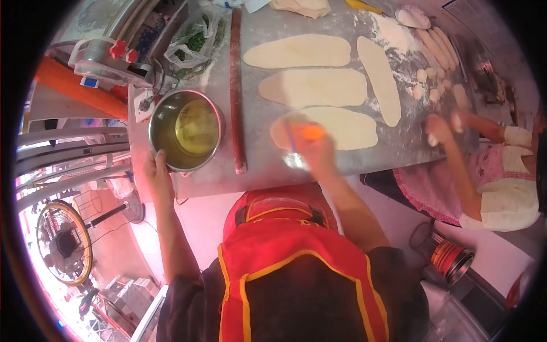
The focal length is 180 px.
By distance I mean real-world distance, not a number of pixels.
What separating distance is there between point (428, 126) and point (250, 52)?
64.4 cm

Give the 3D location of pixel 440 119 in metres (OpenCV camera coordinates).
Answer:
(0.535, -0.185, 0.400)

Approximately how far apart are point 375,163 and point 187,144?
0.54 metres

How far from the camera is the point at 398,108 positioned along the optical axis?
0.47 metres

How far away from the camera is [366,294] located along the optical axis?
159 mm

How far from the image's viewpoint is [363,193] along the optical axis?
4.766 feet

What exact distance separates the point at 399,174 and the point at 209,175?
0.86 m

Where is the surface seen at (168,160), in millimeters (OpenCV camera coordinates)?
(-276, -31, 349)

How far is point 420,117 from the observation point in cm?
48.8

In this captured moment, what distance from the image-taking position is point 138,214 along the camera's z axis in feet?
3.90

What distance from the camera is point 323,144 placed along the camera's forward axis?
33.4 centimetres

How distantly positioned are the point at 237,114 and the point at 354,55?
0.41 m

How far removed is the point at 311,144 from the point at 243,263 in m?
0.25

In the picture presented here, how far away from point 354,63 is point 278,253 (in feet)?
1.81

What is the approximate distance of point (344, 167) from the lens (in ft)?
1.66

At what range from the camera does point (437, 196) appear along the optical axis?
0.52m

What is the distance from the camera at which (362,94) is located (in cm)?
46.1

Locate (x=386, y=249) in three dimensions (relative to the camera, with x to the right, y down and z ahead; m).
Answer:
(0.193, 0.144, 0.267)
